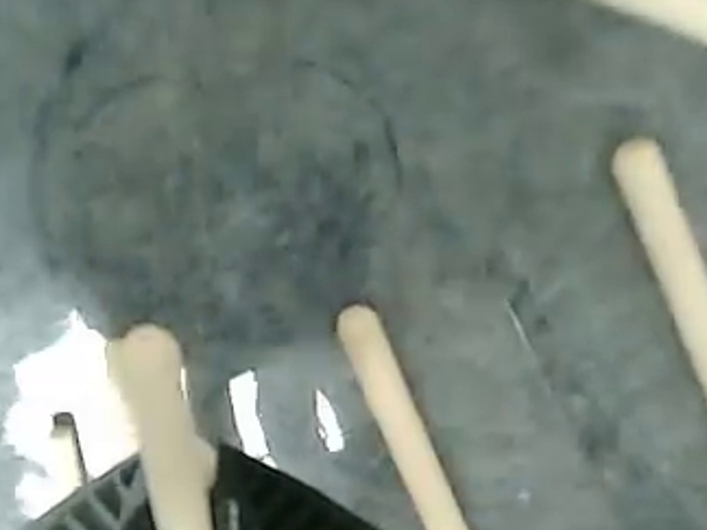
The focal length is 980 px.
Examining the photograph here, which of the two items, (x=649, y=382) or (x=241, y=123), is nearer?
(x=241, y=123)

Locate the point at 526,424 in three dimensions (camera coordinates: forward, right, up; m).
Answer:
(0.145, 0.025, -0.023)

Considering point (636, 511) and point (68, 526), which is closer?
point (68, 526)

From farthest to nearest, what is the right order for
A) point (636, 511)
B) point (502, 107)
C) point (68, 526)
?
point (636, 511)
point (502, 107)
point (68, 526)

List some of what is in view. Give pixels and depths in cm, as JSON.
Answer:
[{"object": "wooden chopstick", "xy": [153, 398], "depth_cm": 12.4}]

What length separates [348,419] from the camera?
0.465ft

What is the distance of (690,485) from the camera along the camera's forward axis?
0.15m

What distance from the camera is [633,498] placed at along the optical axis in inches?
6.01

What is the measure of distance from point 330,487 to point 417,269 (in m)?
0.04

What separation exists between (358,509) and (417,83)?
6.4 centimetres

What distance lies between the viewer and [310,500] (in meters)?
0.12

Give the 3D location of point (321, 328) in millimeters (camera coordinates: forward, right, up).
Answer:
(136, -4, -9)

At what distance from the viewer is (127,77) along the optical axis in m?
0.12

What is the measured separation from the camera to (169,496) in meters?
0.12

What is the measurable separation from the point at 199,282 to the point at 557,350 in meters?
0.05

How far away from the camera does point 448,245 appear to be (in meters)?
0.13

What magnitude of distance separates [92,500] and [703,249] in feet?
0.28

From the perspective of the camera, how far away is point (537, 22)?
4.82 inches
